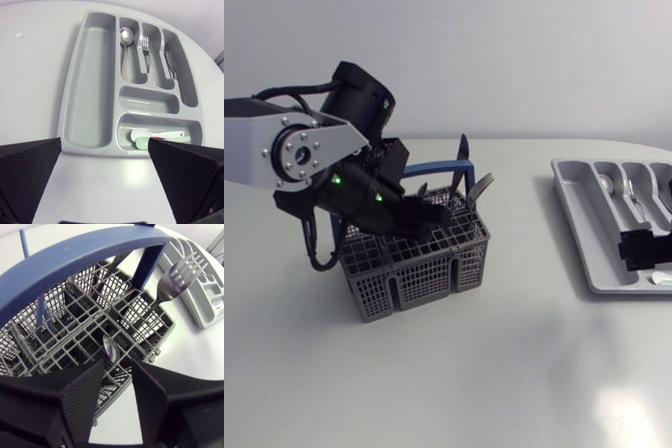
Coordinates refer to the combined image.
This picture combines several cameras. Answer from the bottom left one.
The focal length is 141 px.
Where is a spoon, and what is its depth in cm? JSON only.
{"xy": [109, 348], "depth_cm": 13.4}
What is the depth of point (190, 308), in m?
0.344
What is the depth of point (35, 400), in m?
0.037
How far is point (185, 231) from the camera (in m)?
0.734
